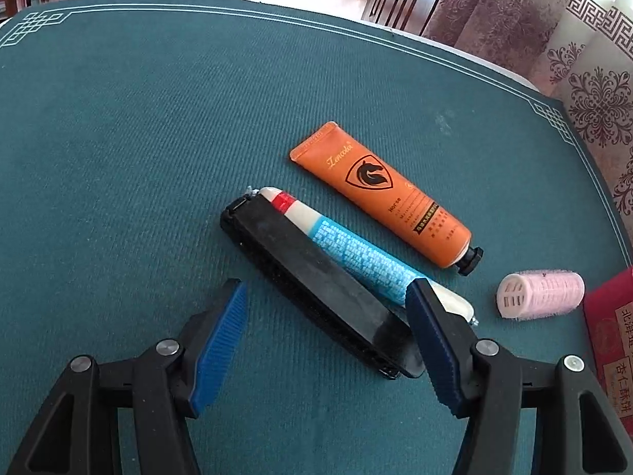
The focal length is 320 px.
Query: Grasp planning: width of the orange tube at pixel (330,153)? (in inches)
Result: 1.0
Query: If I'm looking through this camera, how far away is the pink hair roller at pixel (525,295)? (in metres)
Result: 0.136
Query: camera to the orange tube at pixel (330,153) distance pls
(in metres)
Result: 0.167
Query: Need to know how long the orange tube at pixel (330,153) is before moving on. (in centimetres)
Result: 11.3
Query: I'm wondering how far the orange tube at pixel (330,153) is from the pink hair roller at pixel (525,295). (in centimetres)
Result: 12.9
